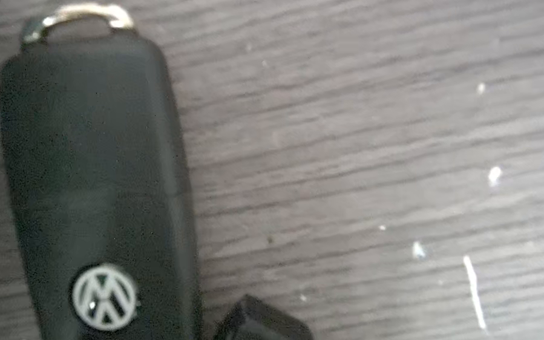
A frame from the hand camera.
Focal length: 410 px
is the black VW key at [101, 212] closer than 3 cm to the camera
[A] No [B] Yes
[A] No
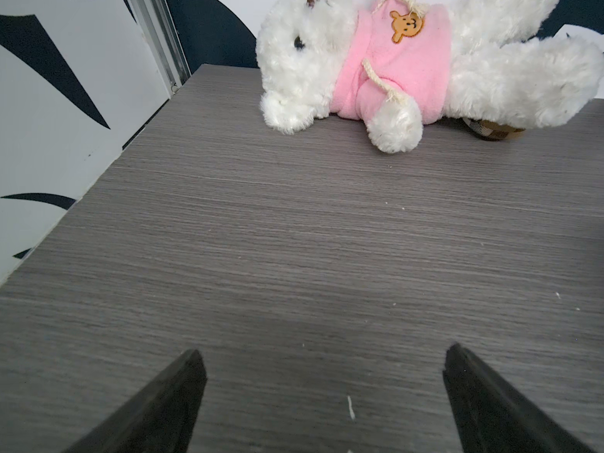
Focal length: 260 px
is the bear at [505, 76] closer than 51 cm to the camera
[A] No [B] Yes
[B] Yes
